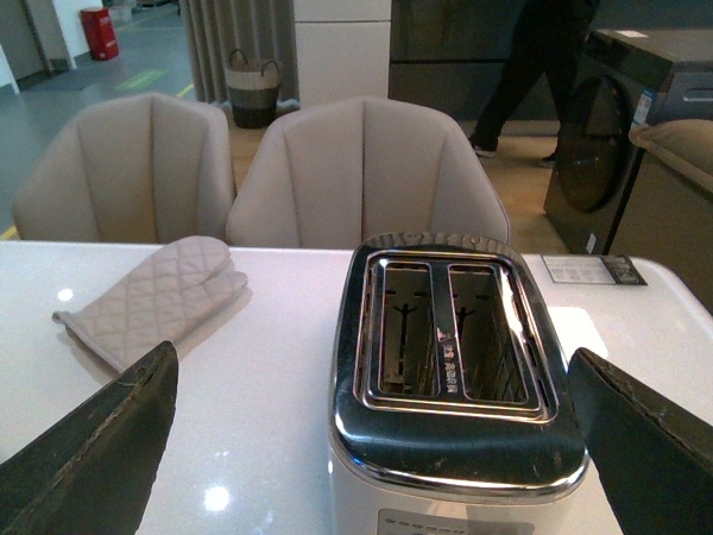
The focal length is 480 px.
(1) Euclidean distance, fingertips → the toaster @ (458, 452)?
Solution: 7.3 in
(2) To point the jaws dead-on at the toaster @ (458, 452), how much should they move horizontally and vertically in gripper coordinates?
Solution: right: 2.3 in and down: 5.9 in
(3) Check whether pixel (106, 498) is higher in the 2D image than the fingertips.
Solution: no
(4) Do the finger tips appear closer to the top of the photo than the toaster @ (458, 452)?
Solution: yes
